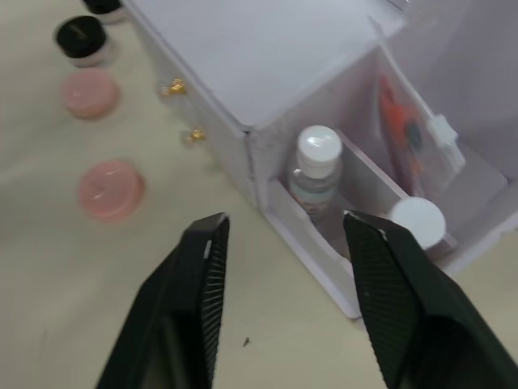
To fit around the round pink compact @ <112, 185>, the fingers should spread 5 cm.
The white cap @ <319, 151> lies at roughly 18 cm from the camera.
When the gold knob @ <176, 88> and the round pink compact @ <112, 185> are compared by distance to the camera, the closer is the gold knob.
